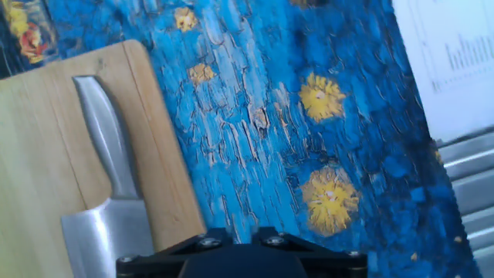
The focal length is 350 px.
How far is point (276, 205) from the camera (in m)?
0.35
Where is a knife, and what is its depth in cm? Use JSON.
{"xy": [106, 231], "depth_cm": 30.9}
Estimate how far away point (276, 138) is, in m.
0.35
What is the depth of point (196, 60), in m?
0.34
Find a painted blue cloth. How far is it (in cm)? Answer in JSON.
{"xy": [283, 72], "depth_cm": 34.3}
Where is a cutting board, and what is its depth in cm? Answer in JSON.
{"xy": [54, 178], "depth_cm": 32.8}
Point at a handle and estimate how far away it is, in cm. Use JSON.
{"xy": [102, 114], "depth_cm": 30.6}
